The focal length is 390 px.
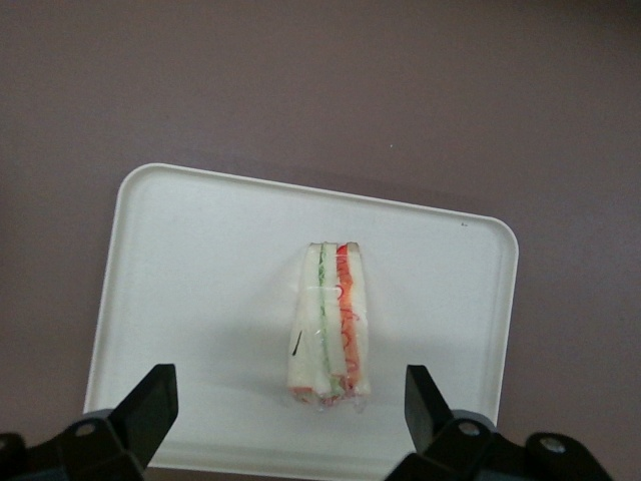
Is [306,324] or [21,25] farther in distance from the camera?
[21,25]

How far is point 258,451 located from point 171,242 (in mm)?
207

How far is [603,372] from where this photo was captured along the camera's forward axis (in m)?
0.40

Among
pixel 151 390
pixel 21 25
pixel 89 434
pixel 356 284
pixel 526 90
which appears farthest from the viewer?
pixel 526 90

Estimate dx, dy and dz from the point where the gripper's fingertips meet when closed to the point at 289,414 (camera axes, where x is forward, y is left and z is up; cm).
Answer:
(19.4, 1.9, -10.3)

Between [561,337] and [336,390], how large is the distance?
0.25 meters

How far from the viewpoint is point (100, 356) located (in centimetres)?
33.9

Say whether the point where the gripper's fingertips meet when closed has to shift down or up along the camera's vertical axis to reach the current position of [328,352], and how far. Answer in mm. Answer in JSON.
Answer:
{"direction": "down", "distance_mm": 34}

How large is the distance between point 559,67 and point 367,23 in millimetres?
207

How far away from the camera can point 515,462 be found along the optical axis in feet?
0.32

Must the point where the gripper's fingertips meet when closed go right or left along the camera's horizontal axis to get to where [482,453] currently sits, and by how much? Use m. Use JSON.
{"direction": "right", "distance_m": 0.051}

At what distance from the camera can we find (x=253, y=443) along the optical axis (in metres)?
0.35

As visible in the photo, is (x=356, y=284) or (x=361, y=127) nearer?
(x=356, y=284)

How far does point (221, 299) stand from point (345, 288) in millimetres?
117

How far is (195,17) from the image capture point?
36.0 centimetres

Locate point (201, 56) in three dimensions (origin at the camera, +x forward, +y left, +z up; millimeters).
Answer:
(360, 113, 176)

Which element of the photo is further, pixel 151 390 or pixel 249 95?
pixel 249 95

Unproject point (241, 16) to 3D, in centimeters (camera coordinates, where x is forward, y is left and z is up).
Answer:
(36.5, 7.7, 21.7)

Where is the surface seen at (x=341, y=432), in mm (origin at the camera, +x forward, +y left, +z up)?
(363, -17, -175)

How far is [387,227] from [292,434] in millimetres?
212

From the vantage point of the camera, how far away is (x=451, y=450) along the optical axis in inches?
3.75

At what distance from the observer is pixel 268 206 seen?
36.1cm

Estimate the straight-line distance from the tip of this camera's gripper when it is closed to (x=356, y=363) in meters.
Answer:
0.16

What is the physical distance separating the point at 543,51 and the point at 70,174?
47.7 cm

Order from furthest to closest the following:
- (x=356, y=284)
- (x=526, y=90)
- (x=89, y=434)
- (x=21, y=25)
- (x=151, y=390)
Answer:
(x=526, y=90) > (x=21, y=25) > (x=356, y=284) > (x=151, y=390) > (x=89, y=434)

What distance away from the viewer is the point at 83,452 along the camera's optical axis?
95 mm

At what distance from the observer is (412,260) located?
0.38 m
